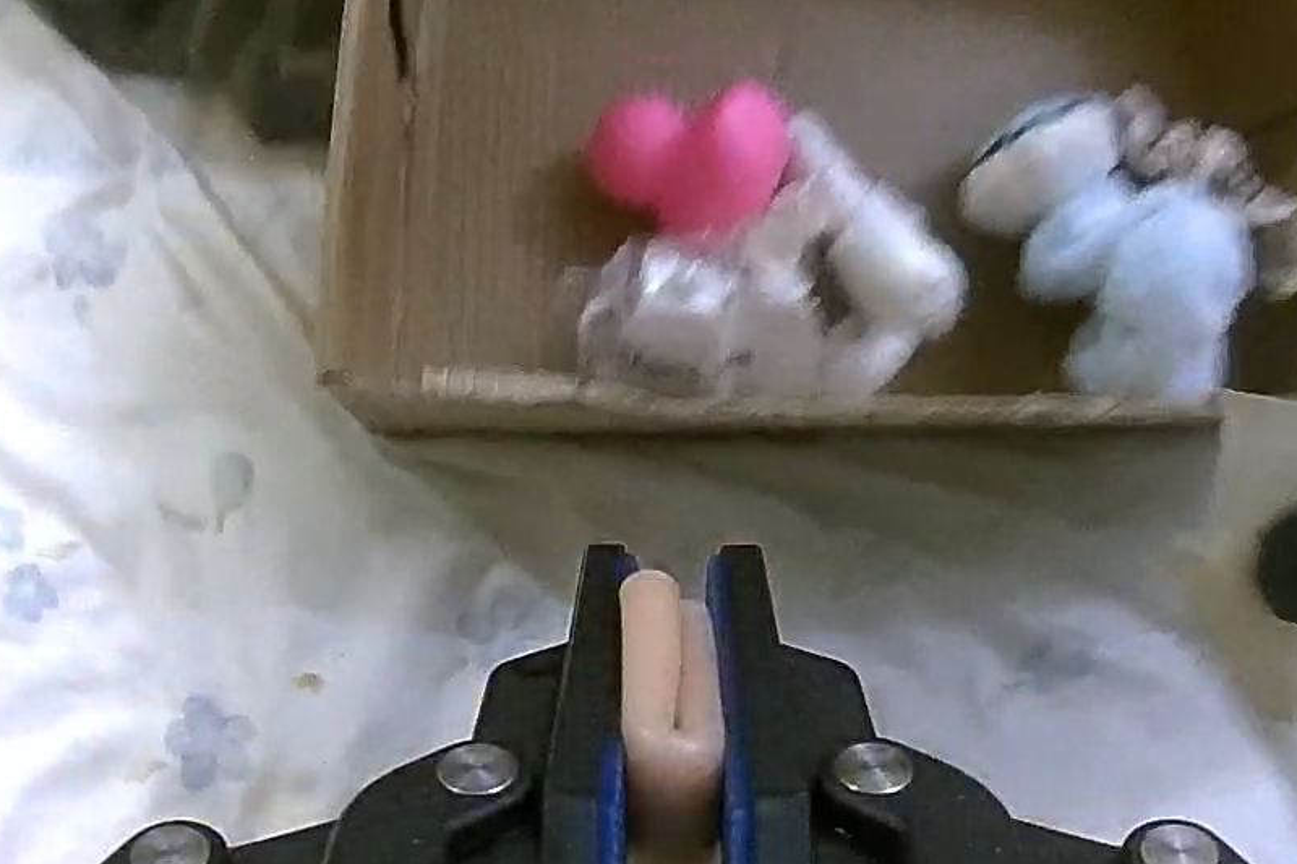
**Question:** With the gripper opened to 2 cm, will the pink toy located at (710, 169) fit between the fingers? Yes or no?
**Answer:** no

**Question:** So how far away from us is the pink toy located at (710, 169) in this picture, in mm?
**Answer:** Depth: 231 mm.

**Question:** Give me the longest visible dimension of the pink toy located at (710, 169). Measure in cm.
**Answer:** That's around 5 cm.

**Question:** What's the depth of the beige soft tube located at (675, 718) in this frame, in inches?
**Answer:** 4 in, roughly.

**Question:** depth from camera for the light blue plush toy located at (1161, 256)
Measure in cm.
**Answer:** About 22 cm from the camera.

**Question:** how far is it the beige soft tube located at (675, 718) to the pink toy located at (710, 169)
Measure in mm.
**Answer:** It comes to 158 mm.

